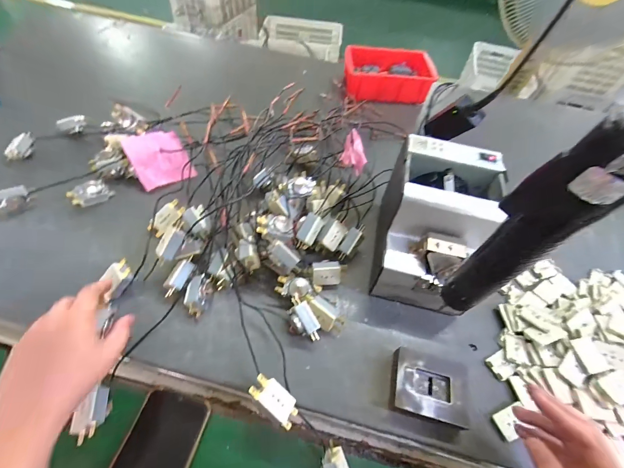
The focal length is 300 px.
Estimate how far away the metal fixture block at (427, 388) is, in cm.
34.4
